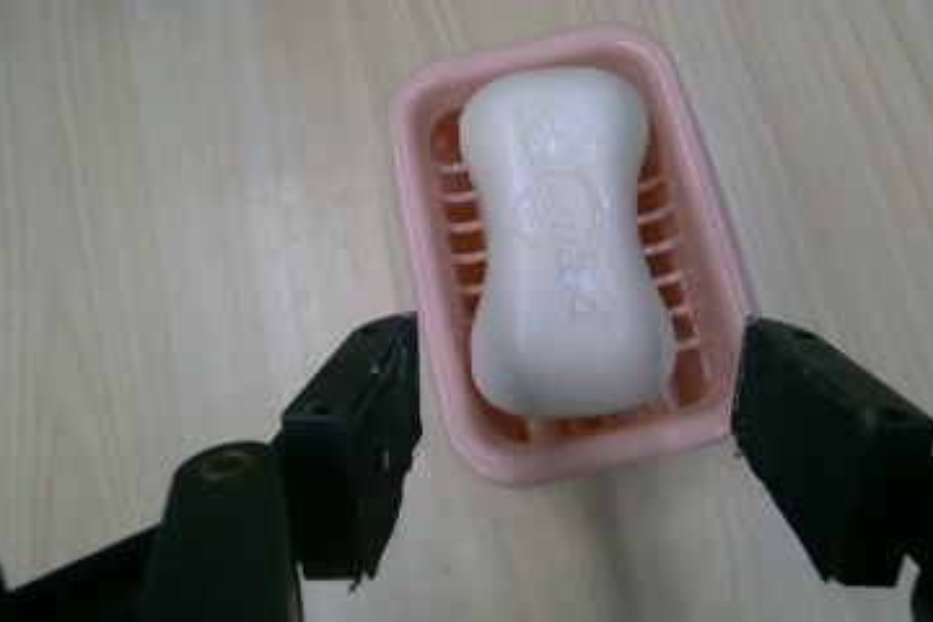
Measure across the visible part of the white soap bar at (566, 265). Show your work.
Real span ≈ 9.1 cm
Endpoints: (550, 68), (579, 419)
Apparent span = sqrt((579 - 550)^2 + (419 - 68)^2) = 352 px
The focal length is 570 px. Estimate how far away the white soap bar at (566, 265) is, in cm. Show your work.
Distance = focal length * real span / apparent span = 570 * 9.1 / 352 = 14.7 cm
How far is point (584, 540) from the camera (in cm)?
16.7
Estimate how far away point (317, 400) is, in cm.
7.1
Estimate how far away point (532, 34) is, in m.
0.201
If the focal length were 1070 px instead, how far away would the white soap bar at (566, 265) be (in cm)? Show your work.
Distance = focal length * real span / apparent span = 1070 * 9.1 / 352 = 27.7 cm
